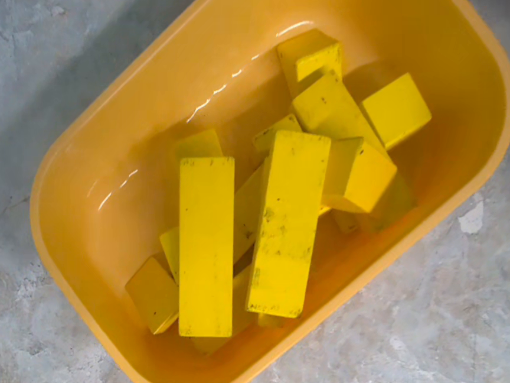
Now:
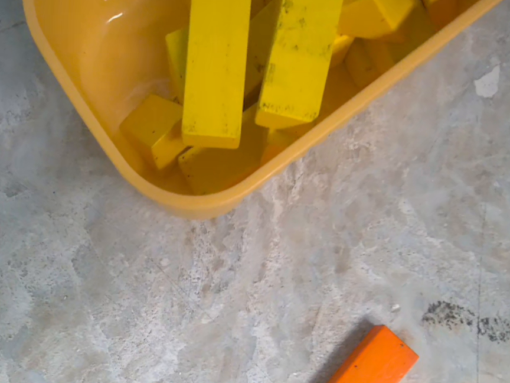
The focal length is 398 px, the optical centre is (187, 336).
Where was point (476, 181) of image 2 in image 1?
[465, 315]
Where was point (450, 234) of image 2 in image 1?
[441, 367]
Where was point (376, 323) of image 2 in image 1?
out of view
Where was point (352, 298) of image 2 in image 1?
out of view
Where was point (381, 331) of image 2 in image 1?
out of view
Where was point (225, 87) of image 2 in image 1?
[214, 292]
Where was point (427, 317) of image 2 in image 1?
out of view
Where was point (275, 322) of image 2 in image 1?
out of view
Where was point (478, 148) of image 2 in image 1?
[465, 282]
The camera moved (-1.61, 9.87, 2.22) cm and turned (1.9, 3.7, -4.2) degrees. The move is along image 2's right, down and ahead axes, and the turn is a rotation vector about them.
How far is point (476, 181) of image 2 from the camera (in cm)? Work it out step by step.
Match in image 1: (465, 315)
Lens distortion: small, but non-square pixels can throw off triangulation
Depth by eye ≈ 24.9 cm
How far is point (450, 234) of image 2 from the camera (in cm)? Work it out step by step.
Match in image 1: (441, 367)
Lens distortion: small, but non-square pixels can throw off triangulation
Depth by eye ≈ 24.9 cm
